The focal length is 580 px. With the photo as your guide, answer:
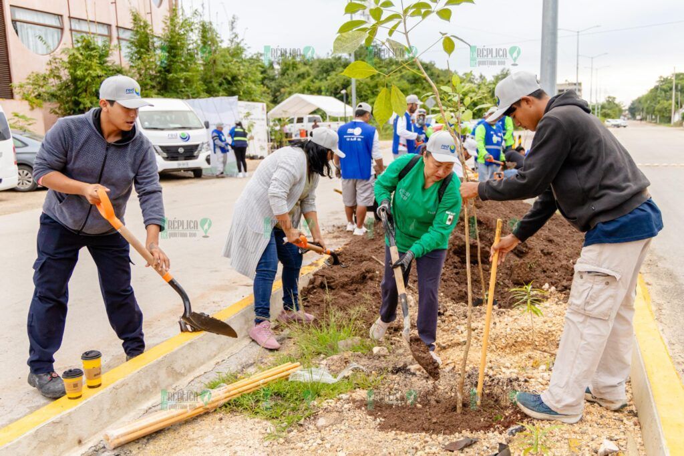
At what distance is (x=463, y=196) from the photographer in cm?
313

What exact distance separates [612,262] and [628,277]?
5.5 inches

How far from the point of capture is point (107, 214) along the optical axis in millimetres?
3322

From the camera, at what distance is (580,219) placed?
118 inches

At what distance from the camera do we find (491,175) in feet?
33.7

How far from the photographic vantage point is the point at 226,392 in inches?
136

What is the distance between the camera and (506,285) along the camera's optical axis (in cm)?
565

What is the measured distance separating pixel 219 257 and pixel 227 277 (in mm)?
973

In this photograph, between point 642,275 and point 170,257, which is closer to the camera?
point 642,275

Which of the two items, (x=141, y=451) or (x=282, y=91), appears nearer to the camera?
(x=141, y=451)

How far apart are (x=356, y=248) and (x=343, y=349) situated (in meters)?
2.79

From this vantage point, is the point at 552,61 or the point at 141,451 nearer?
the point at 141,451

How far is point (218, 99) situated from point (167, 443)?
1803 centimetres

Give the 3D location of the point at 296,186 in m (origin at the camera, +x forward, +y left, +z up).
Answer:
(4.55, 0.36, 0.33)

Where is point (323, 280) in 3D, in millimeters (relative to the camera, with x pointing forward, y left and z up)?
(5637, 179, -511)

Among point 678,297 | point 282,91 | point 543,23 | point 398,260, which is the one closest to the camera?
point 398,260

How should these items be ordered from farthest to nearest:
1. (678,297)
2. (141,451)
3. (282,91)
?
(282,91) > (678,297) > (141,451)

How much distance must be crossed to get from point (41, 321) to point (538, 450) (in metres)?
2.88

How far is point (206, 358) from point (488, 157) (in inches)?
278

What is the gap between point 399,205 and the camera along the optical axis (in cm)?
410

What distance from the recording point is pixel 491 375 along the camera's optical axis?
3732 millimetres

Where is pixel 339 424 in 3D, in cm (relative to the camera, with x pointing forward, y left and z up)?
(324, 1, -110)

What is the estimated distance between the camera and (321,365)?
4.05 meters
